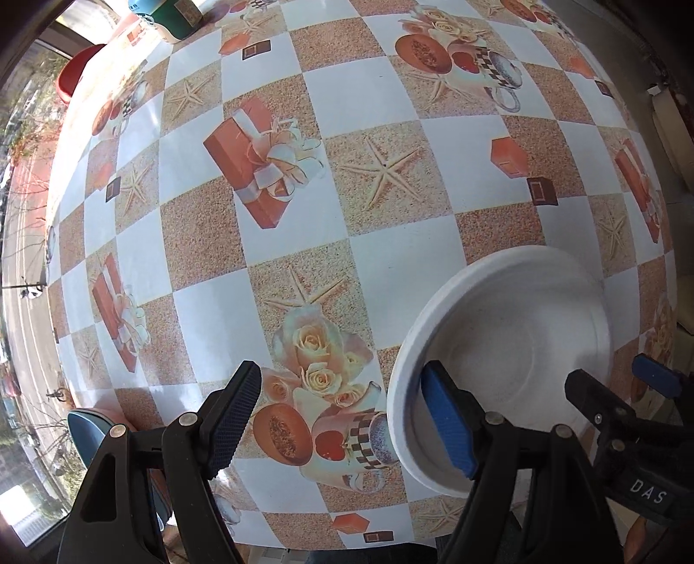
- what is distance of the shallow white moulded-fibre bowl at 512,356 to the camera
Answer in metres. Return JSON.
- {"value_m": 0.140}
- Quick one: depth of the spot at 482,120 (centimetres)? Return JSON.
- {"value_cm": 13.8}
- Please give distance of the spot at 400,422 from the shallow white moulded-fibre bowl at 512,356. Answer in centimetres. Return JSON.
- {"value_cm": 8.8}
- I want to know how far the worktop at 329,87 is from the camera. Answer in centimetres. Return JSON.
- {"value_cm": 14.7}
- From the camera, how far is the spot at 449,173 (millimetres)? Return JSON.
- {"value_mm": 145}
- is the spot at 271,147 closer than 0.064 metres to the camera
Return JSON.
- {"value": false}
